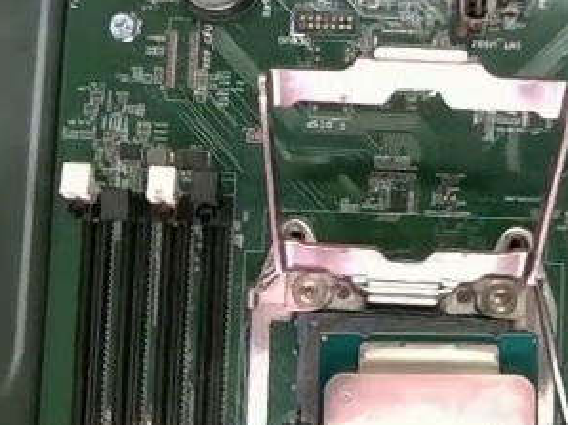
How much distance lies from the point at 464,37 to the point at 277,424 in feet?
0.352

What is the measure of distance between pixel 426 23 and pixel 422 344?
8.1cm

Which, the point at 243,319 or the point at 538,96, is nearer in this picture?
the point at 538,96

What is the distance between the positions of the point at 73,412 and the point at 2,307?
3.3cm

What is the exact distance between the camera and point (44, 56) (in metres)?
0.195

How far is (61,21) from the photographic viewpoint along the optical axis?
199 mm

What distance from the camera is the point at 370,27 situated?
18.9cm

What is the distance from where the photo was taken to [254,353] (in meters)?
0.194

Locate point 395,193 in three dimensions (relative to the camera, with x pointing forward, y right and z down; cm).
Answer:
(18.9, 2.8, -0.5)

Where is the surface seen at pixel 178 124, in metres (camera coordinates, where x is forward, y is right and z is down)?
(0.196, -0.027, -0.023)

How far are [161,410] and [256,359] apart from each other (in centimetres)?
2.6

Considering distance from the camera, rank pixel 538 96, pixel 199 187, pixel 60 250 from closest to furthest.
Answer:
pixel 538 96
pixel 199 187
pixel 60 250

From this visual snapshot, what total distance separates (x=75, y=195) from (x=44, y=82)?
3.3cm

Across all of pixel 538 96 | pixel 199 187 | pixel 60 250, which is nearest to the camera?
pixel 538 96

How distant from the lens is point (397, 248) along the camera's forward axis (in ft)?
0.622

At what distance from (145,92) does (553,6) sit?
0.107m

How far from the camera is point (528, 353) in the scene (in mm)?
156

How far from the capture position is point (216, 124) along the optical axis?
19.5cm

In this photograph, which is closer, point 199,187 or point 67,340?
point 199,187

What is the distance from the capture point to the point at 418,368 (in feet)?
0.497

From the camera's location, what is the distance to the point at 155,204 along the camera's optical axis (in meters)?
0.186

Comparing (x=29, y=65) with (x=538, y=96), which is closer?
(x=538, y=96)

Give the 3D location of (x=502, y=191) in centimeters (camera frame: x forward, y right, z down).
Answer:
(18.6, 5.5, -0.5)
